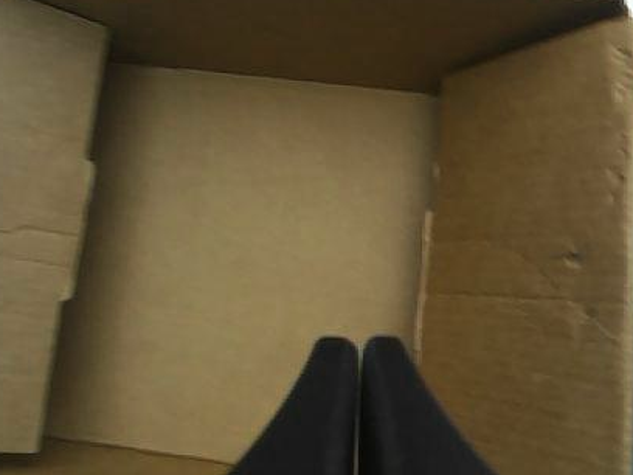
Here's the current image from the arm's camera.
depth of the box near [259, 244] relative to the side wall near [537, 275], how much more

8.8 cm

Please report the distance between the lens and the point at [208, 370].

35.8 cm

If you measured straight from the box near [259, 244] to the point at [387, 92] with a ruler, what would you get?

9.6 cm

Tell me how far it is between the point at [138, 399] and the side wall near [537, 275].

19.0 cm

